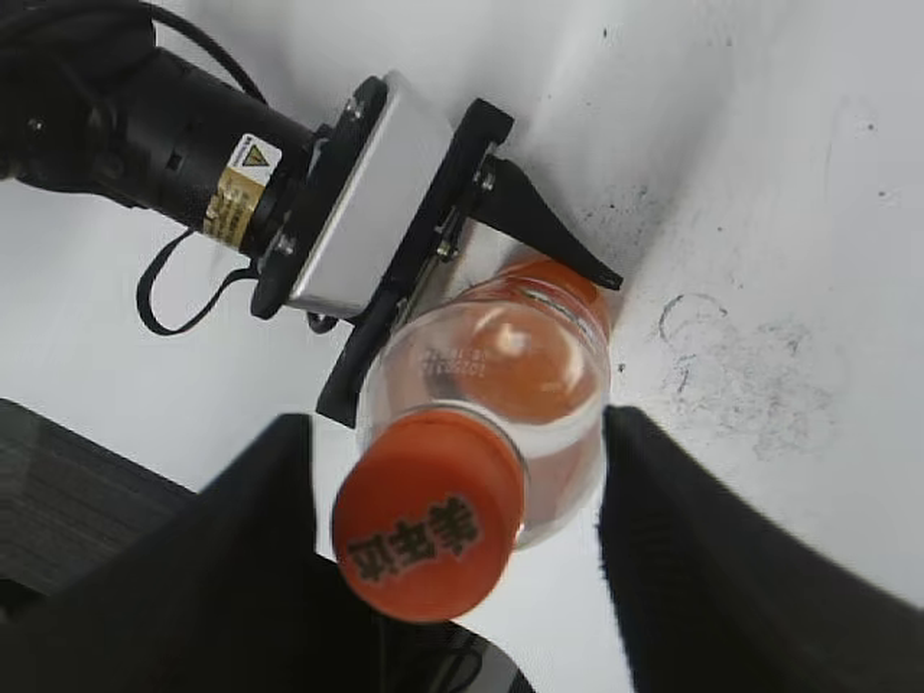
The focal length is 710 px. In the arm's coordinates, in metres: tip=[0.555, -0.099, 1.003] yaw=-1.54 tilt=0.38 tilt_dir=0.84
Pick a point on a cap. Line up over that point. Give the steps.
Cap: at (428, 516)
Where the gripper would land: (458, 467)
Error right in the image ≈ 0.000 m
Error up in the image ≈ 0.000 m
Image right, in the arm's axes = (cos(yaw), sin(yaw)) = (cos(-1.54), sin(-1.54)) = (0.031, -1.000)
Image up, in the arm's axes = (-sin(yaw), cos(yaw)) = (1.000, 0.031)
Move = error right × image right + error up × image up = 0.000 × (0.031, -1.000) + 0.000 × (1.000, 0.031) = (0.000, 0.000) m
Goal = tip + move = (0.555, -0.099) + (0.000, 0.000) = (0.555, -0.099) m
Length of the move = √(0.000² + 0.000²) = 0.000 m
Lined up already (within 0.02 m)? 0.000 < 0.02, so yes
